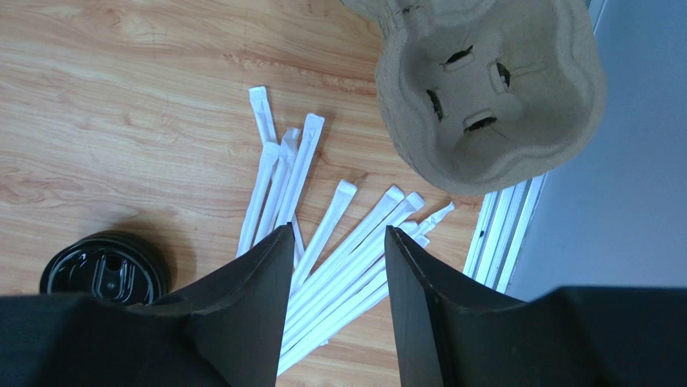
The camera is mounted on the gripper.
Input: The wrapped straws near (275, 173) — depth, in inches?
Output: 11.2 in
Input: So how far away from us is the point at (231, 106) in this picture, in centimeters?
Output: 27.5 cm
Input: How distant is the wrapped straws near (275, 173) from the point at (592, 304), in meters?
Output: 0.264 m
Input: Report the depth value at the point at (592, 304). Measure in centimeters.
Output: 3.3 cm
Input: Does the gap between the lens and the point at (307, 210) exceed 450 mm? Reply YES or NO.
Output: NO
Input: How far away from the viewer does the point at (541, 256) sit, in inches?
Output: 11.3 in
